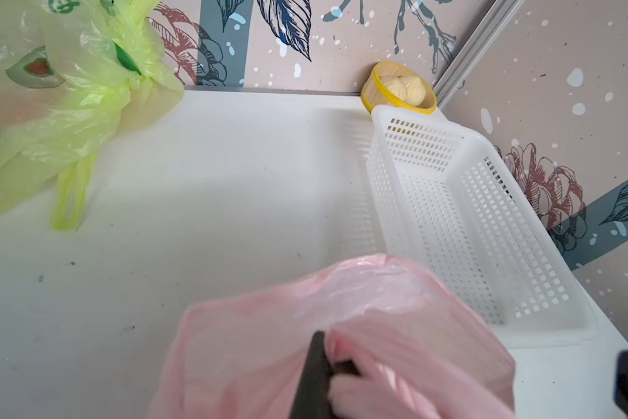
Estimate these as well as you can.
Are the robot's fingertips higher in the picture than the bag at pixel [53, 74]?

no

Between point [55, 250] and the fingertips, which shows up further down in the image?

the fingertips

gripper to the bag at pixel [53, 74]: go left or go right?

left

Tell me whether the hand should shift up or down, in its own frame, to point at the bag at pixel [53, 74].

up

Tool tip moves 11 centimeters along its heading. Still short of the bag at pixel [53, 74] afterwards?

yes

